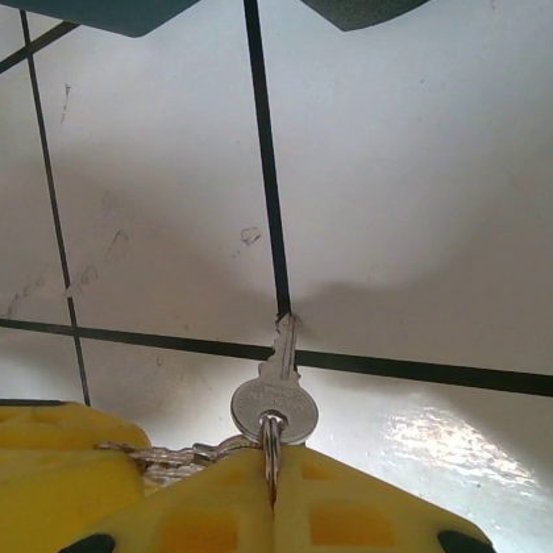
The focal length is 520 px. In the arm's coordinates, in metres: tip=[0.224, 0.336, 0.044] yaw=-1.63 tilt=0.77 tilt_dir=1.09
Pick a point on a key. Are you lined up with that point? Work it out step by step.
Key: pixel (274, 393)
Spot straight below the gripper: (363, 420)
Offset right in the picture ≈ -0.006 m
Offset up in the picture ≈ 0.012 m
Picture right, in the arm's axes = (cos(yaw), sin(yaw)) = (cos(-1.63), sin(-1.63)) = (-0.059, -0.998)
Picture up, in the arm's axes = (-sin(yaw), cos(yaw)) = (0.998, -0.059)
Move = offset right * picture right + offset up * picture up = -0.006 * (-0.059, -0.998) + 0.012 * (0.998, -0.059) = (0.012, 0.005) m
Target = tip + move = (0.224, 0.336) + (0.012, 0.005) = (0.236, 0.341) m
Length of the move = sqrt(0.012^2 + 0.005^2) = 0.013 m
Lined up (within 0.02 m)? 0.013 < 0.02, so yes
